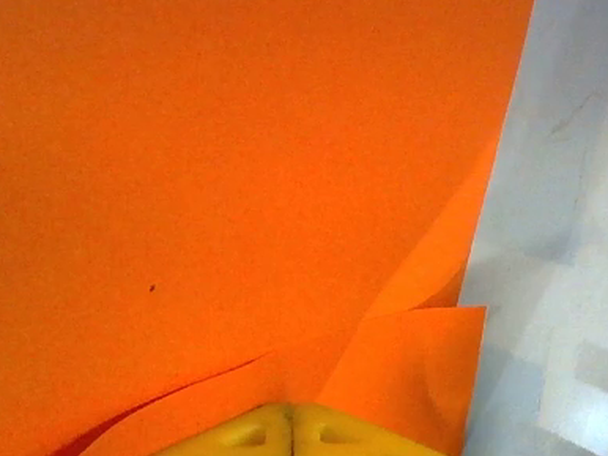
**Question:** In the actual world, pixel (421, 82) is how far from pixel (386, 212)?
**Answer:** Around 2.2 cm.

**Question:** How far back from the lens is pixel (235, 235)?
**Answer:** Around 7.6 cm.

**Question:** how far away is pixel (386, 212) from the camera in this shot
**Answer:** Around 10.2 cm.

